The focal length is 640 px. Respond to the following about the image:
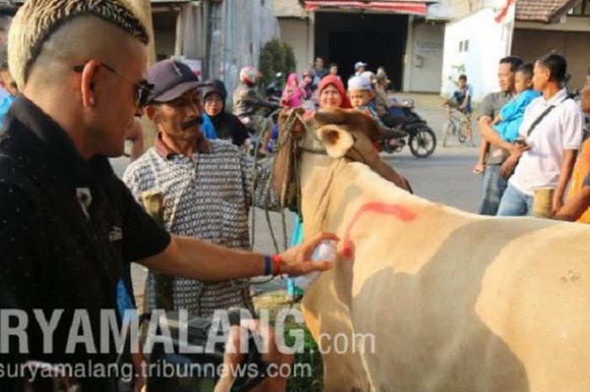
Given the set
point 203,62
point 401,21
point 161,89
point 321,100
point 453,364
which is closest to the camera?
point 453,364

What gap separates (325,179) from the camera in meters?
3.19

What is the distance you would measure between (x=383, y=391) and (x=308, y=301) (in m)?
0.67

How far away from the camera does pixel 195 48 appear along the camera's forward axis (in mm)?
13680

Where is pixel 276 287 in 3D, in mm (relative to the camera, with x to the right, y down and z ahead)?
(-167, 803, 5602)

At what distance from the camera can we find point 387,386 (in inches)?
98.3

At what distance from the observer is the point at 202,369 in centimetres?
150

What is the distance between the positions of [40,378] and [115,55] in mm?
738

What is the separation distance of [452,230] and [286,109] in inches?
55.0

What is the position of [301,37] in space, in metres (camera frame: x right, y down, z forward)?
(0.28, -7.02, 28.12)

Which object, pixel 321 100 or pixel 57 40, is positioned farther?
pixel 321 100

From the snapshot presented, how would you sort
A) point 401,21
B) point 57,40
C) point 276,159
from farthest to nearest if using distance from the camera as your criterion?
1. point 401,21
2. point 276,159
3. point 57,40

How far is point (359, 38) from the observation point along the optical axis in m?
32.2

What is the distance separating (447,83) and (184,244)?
81.7 feet

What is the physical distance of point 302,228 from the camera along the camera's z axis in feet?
11.8

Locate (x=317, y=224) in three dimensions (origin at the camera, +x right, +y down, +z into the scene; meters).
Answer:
(0.11, 0.14, 3.18)

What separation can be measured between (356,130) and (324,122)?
19 cm

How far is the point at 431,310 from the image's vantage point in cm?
220

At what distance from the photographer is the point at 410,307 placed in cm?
229

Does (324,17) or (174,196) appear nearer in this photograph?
(174,196)

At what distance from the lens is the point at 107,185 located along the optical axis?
175cm

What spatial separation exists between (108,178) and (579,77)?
2419 centimetres

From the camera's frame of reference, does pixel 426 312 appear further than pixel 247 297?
No
